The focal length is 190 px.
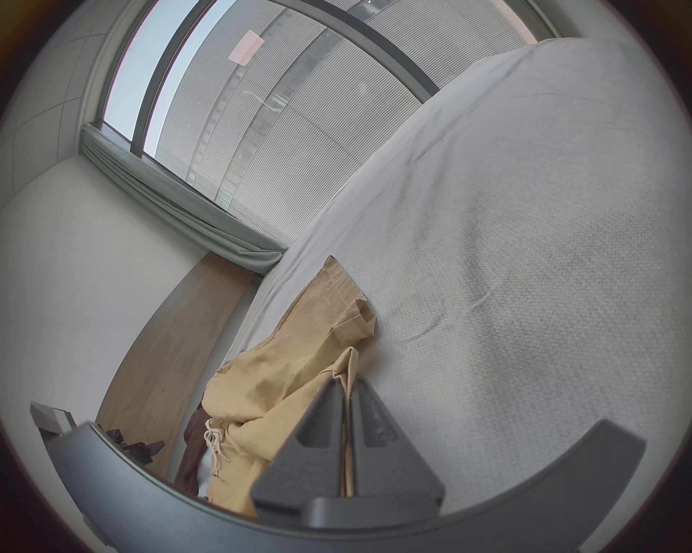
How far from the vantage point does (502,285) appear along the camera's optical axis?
3.22 inches

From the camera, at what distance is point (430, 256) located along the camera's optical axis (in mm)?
140

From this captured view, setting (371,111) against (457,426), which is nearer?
(457,426)

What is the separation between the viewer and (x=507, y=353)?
2.50 inches

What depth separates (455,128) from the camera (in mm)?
233

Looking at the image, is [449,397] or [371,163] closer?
[449,397]

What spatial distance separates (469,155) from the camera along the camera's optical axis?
0.547 feet

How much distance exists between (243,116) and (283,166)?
418 millimetres

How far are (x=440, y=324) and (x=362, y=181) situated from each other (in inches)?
22.20

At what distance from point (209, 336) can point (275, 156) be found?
1127mm

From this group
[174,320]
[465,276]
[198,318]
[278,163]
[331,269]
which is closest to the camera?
[465,276]

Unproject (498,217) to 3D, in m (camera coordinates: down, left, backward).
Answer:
(-0.041, -0.105, -0.103)

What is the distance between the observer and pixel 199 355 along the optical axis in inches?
31.13

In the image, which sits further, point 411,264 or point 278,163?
point 278,163

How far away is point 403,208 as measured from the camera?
0.226 m

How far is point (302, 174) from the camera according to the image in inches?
41.15

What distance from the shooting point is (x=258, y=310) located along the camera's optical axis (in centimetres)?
72.8

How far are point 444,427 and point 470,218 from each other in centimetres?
14.0

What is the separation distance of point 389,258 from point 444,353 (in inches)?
4.58

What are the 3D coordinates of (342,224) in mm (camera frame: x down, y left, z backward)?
(-124, 6, -430)

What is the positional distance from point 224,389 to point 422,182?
465 mm

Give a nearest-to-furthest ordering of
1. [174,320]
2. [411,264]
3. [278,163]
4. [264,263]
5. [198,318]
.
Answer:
[411,264] < [174,320] < [198,318] < [278,163] < [264,263]

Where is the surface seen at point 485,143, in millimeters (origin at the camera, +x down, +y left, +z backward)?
(-151, -159, -151)
